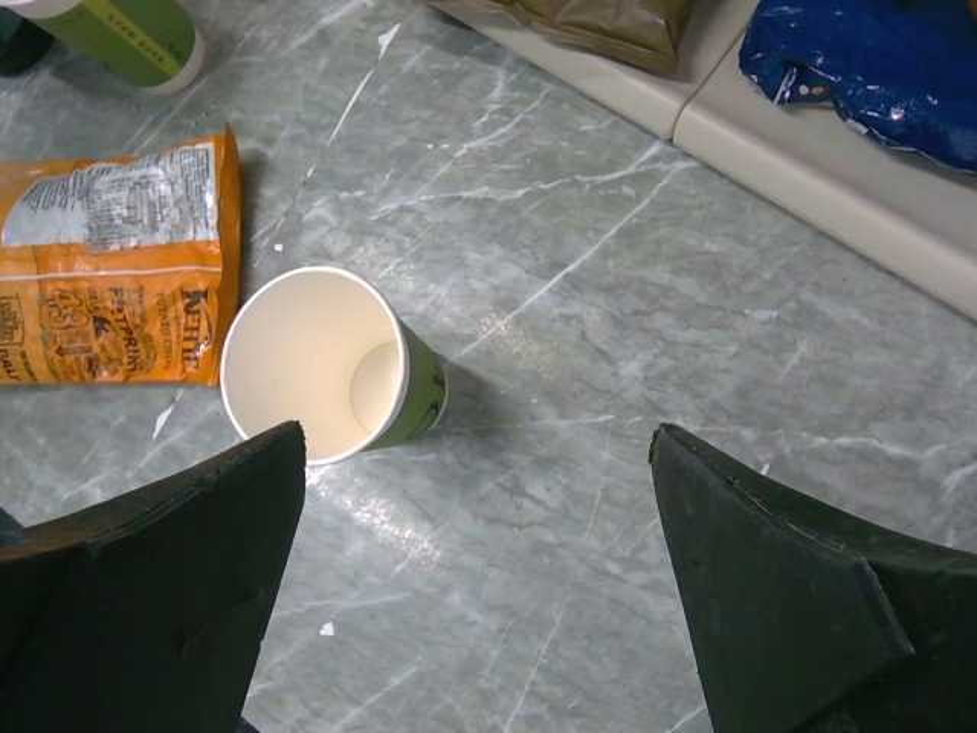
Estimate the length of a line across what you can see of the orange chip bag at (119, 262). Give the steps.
True span: about 14.6 cm
Edge pixels: (119, 160), (121, 380)
Span in the image = sqrt((121 - 119)^2 + (380 - 160)^2) = 220 px
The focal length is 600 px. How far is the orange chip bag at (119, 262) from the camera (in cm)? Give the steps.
Depth = focal length * true span / span in the image = 600 * 14.6 / 220 = 39.8 cm
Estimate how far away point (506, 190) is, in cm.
37.4
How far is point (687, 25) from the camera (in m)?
0.339
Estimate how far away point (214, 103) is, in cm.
43.3
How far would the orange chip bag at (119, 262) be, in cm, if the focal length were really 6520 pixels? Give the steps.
Depth = focal length * true span / span in the image = 6520 * 14.6 / 220 = 432.7 cm
